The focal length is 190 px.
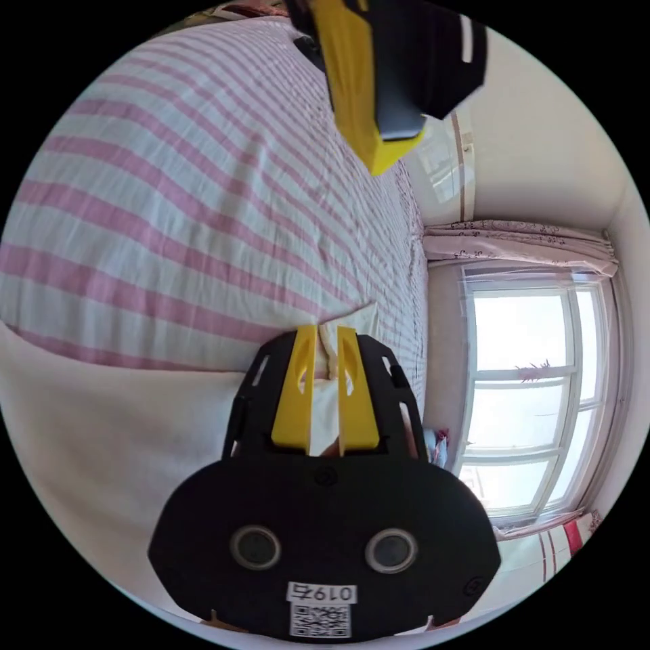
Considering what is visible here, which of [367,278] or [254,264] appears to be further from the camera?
[367,278]

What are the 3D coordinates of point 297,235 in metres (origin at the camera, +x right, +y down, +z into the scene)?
(-0.035, -0.112, 0.208)

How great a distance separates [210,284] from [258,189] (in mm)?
116

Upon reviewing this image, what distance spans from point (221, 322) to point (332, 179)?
0.31 meters

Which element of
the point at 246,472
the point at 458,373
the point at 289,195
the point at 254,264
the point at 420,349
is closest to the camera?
the point at 246,472

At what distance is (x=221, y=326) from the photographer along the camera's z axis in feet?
0.43

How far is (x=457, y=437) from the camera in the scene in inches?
60.57

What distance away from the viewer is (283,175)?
7.17 inches

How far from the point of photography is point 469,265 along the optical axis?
5.483 feet

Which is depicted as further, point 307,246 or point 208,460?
point 307,246

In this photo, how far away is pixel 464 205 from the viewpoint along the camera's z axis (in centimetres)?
135.8

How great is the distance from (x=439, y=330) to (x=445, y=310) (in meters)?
0.23

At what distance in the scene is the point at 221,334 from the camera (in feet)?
0.43

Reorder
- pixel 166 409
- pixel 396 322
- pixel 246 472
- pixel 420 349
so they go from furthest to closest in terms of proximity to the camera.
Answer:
pixel 420 349 > pixel 396 322 > pixel 166 409 > pixel 246 472

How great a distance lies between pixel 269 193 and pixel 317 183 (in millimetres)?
113

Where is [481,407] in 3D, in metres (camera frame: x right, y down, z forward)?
(1.769, 0.879, 1.634)

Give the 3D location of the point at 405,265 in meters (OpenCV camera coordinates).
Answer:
(0.365, -0.300, 0.806)

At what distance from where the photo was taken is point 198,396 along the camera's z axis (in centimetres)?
10.6

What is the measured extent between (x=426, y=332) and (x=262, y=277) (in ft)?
5.52

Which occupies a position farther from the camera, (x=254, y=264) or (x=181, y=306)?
(x=254, y=264)

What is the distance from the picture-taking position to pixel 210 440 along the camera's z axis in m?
0.11

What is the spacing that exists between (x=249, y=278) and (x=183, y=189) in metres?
0.10

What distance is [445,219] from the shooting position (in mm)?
1585
